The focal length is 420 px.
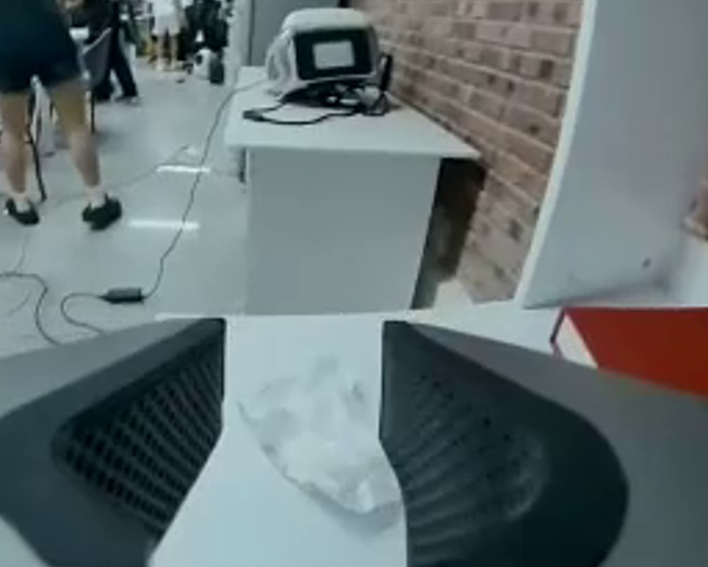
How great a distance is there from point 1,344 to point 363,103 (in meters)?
1.382

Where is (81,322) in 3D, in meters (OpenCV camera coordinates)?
(-0.879, 0.184, 1.274)

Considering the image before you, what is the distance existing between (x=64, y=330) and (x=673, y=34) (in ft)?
5.255

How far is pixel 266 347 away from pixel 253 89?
115.3 centimetres

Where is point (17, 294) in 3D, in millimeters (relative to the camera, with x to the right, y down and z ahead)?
(-1174, 131, 1280)

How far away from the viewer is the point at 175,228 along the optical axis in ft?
6.052

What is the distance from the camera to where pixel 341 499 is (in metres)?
0.277

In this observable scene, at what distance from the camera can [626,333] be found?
30.1cm

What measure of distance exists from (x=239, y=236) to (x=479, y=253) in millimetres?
1176

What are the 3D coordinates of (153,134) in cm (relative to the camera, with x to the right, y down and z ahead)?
(-151.8, -104.2, 278.2)

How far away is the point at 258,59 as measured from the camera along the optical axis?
1.997 meters

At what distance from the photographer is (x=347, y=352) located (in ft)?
1.249

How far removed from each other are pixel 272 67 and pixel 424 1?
55.9cm

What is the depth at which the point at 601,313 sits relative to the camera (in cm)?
31.7

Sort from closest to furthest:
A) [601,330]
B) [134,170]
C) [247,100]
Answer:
[601,330], [247,100], [134,170]

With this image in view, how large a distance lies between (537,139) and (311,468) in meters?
0.764

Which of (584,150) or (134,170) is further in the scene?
(134,170)

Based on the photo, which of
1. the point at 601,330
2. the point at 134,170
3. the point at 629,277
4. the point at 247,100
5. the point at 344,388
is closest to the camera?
the point at 601,330

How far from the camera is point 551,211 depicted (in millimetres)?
389

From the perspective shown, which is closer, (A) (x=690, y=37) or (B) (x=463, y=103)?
(A) (x=690, y=37)

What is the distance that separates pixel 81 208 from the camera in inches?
71.19

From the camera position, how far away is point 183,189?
2156mm

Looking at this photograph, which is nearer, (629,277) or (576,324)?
(576,324)
